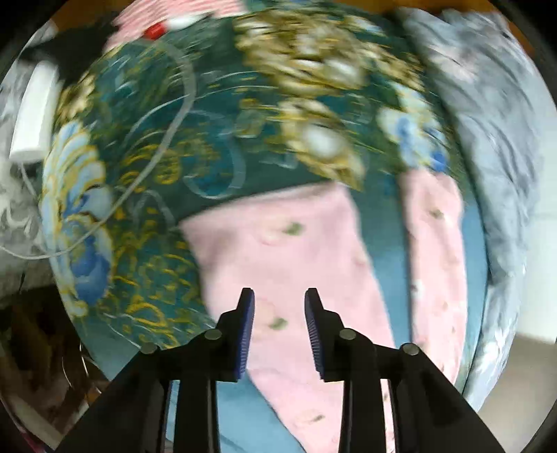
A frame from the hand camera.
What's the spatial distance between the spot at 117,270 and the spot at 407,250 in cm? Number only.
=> 33.5
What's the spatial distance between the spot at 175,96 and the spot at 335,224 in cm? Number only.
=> 21.0
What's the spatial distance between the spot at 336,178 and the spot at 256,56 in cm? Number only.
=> 17.3
